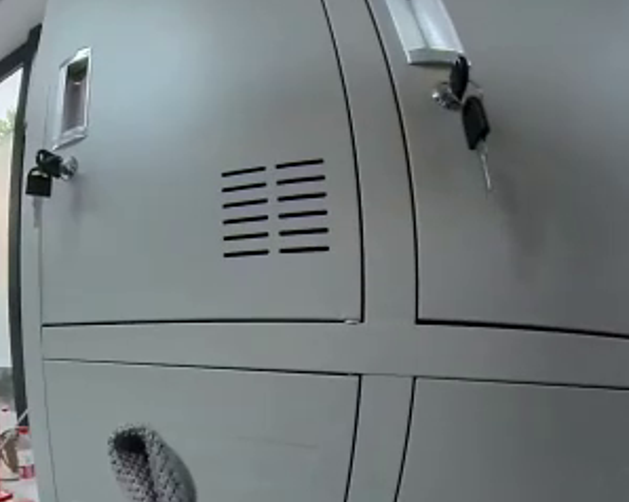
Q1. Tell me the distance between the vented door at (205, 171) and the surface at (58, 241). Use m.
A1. 0.142m

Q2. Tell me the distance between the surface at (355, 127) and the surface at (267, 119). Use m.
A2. 0.057m

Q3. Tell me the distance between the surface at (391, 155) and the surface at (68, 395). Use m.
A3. 0.298m

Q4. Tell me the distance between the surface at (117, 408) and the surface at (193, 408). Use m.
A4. 0.067m

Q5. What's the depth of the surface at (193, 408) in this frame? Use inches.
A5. 7.3in

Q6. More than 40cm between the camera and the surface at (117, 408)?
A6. no

